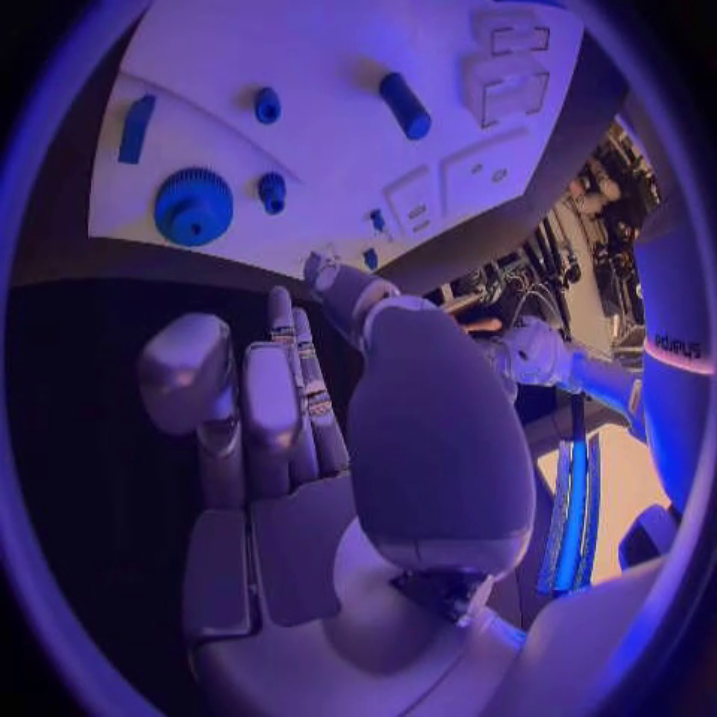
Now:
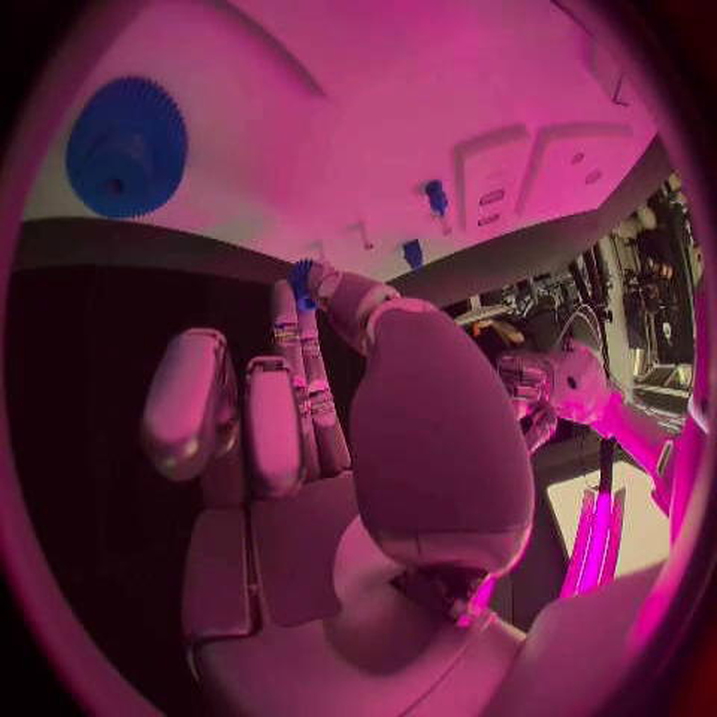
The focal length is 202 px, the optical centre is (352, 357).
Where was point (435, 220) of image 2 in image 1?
[377, 235]
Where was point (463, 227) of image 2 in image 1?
[403, 235]
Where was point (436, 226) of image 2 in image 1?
[382, 238]
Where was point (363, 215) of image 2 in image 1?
[330, 238]
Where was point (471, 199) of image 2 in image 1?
[402, 216]
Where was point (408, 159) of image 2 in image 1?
[354, 202]
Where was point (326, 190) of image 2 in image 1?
[305, 227]
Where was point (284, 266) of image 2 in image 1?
[279, 277]
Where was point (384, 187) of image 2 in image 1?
[341, 220]
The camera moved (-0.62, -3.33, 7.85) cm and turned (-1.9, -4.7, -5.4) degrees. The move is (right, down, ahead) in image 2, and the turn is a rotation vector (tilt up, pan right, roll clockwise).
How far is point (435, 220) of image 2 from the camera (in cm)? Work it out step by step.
In image 1: (377, 235)
Lens distortion: too large to triangulate
Depth ≈ 16.7 cm
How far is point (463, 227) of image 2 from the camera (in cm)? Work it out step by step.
In image 1: (403, 235)
Lens distortion: too large to triangulate
Depth ≈ 18.2 cm
